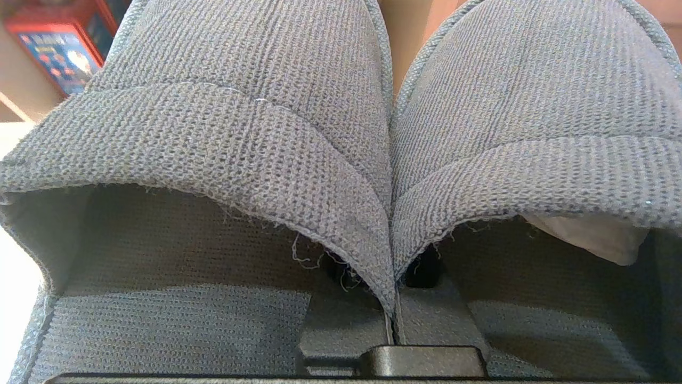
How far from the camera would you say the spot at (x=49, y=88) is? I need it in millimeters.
around 723 millimetres

